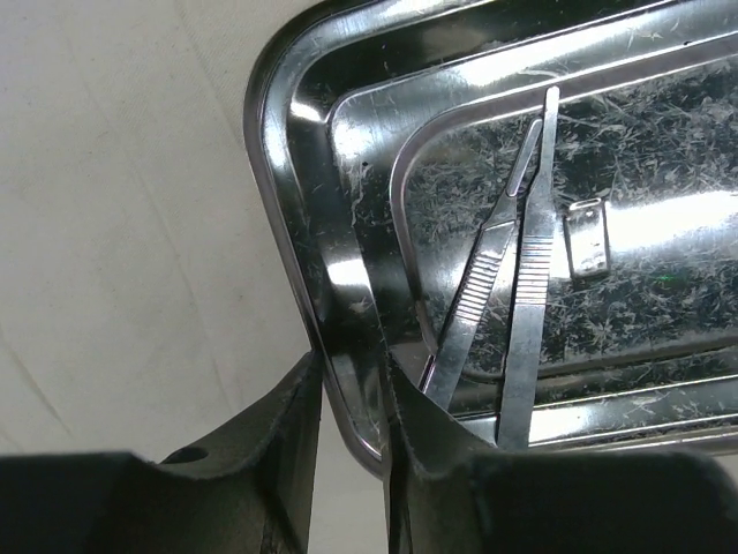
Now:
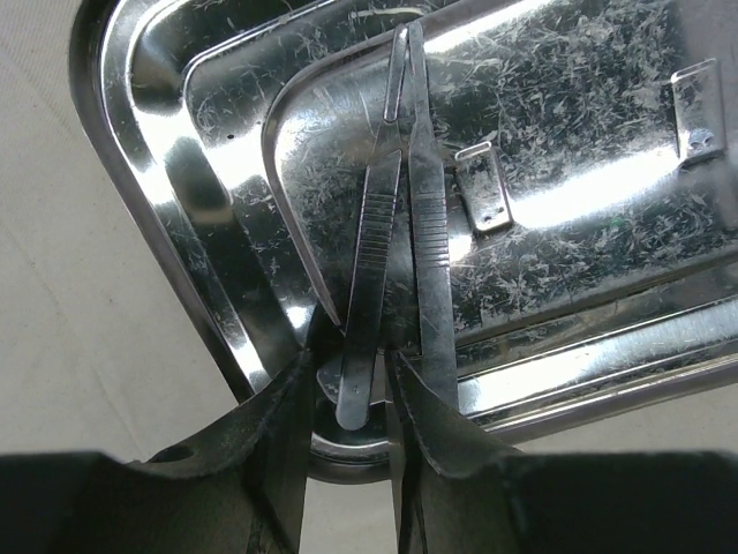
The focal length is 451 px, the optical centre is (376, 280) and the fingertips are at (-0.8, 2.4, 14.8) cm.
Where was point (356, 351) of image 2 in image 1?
[443, 370]
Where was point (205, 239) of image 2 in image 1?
[325, 252]
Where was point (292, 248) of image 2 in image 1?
[401, 270]
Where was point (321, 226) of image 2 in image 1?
[433, 253]
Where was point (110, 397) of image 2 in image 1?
[223, 385]
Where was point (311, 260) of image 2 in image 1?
[417, 282]
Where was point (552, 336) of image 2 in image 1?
[627, 379]
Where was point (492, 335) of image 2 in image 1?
[571, 371]
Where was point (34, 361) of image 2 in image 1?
[157, 344]
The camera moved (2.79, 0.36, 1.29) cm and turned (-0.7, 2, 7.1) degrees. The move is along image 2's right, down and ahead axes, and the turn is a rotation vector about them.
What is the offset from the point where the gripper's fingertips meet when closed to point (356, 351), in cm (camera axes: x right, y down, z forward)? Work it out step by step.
Match in image 1: (443, 370)
Lens distortion: small
Without the rotation = (443, 370) rotated by (0.7, -2, -7.1) degrees = (437, 356)
Shift in x = 437 − 356 = 81 px
Pixels from centre = 437 − 376 = 61 px
Depth = (focal length × move right − pixels from centre × move ahead) / shift = (451 × 2.79 − 61 × 1.29) / 81 = (1258.29 − 78.69) / 81 = 1179.6 / 81 = 14.6 cm
Right of the camera = (x − centre x) × depth / focal length = (356 − 376) × 14.6 / 451 = -0.6 cm
Down from the camera = (y − centre y) × depth / focal length = (351 − 280) × 14.6 / 451 = 2.3 cm
From the fingertips = (right, down, depth) − fingertips = (-0.6, 2.3, 14.6) − (-0.8, 2.4, 14.8) = (0.2, -0.1, -0.2) cm
If I closed now, would that point be between the fingertips? yes
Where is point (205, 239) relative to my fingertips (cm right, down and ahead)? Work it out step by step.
Match in image 1: (325, 252)
Lens distortion: small
Without the rotation = (325, 252) rotated by (0.7, -2, -7.1) degrees = (306, 254)
Shift in x = 306 − 205 = 101 px
Pixels from centre = 306 − 376 = -70 px
Depth = (focal length × move right − pixels from centre × move ahead) / shift = (451 × 2.79 − (-70) × 1.29) / 101 = (1258.29 − (-90.3)) / 101 = 1348.59 / 101 = 13.4 cm
Right of the camera = (x − centre x) × depth / focal length = (205 − 376) × 13.4 / 451 = -5.1 cm
Down from the camera = (y − centre y) × depth / focal length = (239 − 280) × 13.4 / 451 = -1.2 cm
From the fingertips = (right, down, depth) − fingertips = (-5.1, -1.2, 13.4) − (-0.8, 2.4, 14.8) = (-4.3, -3.6, -1.4) cm
If I closed now, would that point be between the fingertips? no
